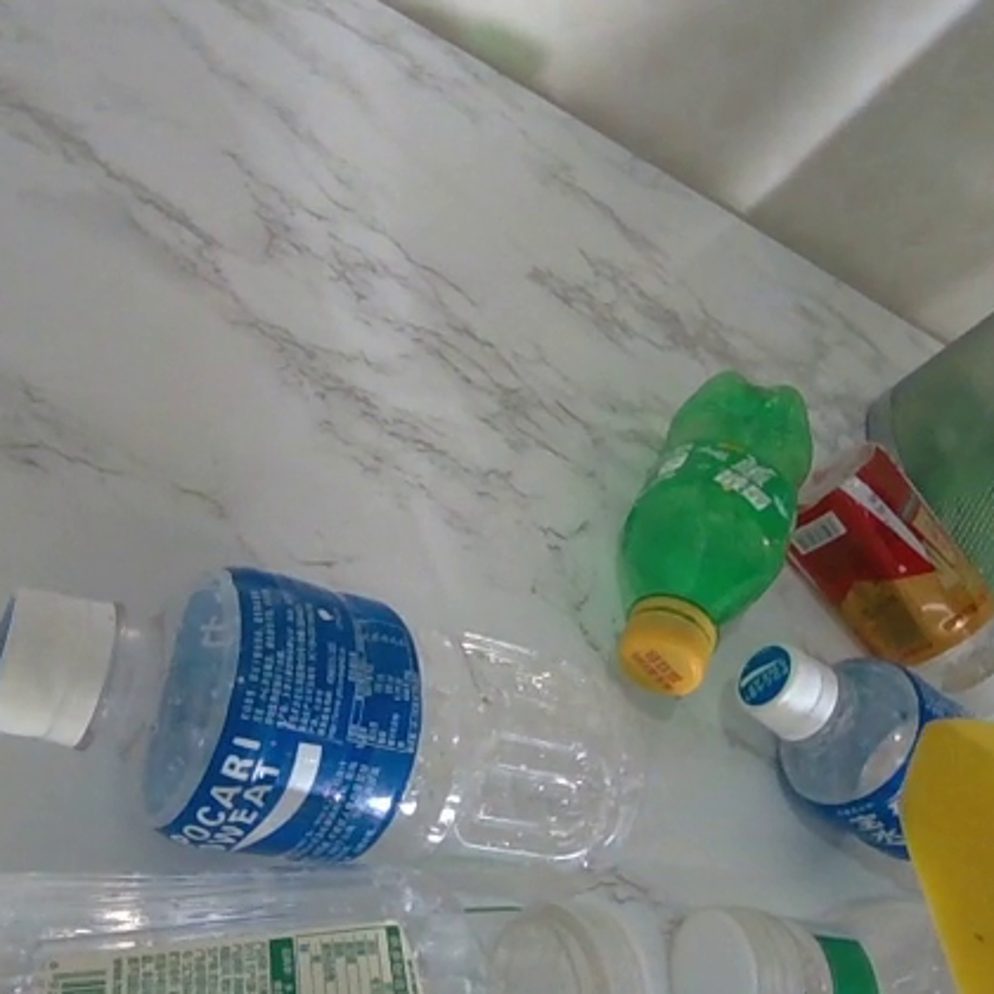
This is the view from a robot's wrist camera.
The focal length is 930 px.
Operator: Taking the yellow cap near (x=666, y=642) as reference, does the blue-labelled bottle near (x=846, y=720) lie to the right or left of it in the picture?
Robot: right
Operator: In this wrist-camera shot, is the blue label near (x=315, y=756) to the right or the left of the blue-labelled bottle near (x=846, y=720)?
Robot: left
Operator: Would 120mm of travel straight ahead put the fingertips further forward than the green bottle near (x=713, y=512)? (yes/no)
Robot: no
